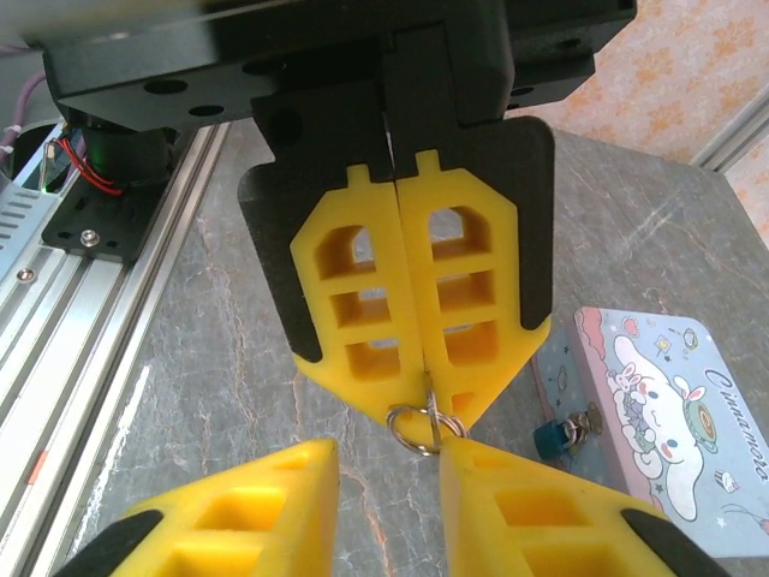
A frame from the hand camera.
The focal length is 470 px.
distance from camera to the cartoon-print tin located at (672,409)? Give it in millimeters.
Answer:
332 millimeters from the camera.
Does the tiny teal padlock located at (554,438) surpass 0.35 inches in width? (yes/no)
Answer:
Yes
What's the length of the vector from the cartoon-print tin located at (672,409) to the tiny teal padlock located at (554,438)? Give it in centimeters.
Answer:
~8.4 centimeters
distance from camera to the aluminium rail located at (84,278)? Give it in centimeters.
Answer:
Close to 35.6 centimeters.
